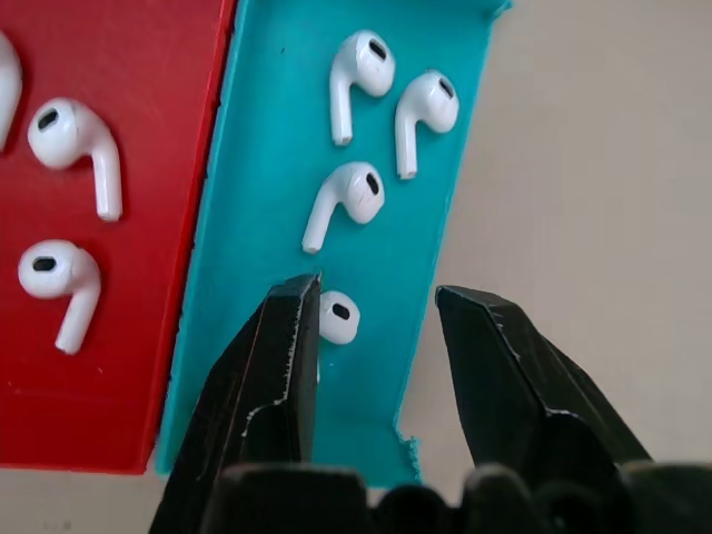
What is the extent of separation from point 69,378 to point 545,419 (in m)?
0.126

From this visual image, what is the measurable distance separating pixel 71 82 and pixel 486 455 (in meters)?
0.134

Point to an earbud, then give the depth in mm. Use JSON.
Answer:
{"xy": [335, 317], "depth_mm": 134}

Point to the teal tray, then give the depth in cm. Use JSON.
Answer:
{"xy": [267, 166], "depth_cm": 13.0}

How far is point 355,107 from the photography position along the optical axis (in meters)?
0.135

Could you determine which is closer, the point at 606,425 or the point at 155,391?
the point at 606,425

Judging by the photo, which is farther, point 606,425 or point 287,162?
point 287,162

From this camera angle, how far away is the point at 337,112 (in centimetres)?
13.0

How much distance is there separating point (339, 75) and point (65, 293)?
99 millimetres

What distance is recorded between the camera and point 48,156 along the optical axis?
11.2 cm

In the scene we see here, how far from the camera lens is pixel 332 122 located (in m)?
0.133

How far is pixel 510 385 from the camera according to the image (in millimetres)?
68

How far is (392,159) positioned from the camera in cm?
14.0

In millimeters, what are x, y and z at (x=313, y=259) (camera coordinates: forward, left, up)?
(138, 12, 2)

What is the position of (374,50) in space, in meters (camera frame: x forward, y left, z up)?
(0.127, -0.007, 0.063)

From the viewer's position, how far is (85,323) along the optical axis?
4.80 inches

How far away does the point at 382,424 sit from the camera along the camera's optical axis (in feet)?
0.476

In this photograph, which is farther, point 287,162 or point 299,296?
point 287,162

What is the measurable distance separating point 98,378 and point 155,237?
0.146ft
